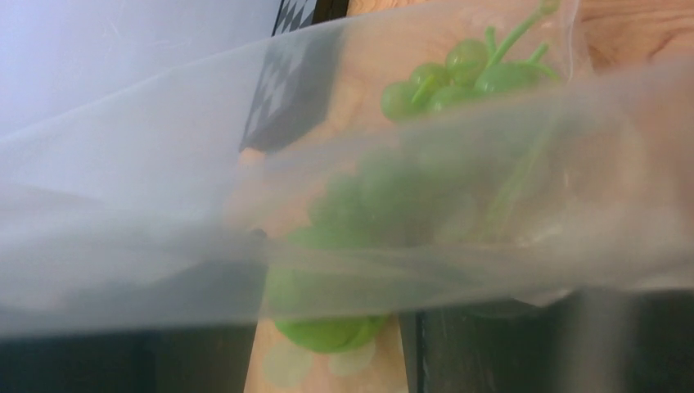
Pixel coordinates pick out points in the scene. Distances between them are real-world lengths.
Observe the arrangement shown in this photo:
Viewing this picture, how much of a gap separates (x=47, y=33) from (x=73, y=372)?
645 millimetres

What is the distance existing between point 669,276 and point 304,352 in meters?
0.211

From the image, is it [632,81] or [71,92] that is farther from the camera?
[71,92]

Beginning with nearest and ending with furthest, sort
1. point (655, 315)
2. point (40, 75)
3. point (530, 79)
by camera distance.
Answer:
point (655, 315)
point (530, 79)
point (40, 75)

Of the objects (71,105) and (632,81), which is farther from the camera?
(71,105)

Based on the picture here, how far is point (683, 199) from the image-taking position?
0.104 meters

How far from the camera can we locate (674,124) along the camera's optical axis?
11.2 cm

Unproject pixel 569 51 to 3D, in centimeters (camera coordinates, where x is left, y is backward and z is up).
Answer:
(-9.7, -15.0, 6.1)

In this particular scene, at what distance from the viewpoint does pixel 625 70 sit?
130mm

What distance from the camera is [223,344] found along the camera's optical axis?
0.093m

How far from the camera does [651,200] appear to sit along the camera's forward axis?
10.9 cm

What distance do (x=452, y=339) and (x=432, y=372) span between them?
0.063 ft

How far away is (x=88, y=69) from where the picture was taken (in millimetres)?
530

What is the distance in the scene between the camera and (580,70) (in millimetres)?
142

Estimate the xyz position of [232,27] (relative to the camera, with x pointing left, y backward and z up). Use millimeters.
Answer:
(178, -563, 269)

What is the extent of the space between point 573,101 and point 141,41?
1.966 ft

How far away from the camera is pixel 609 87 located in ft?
0.430
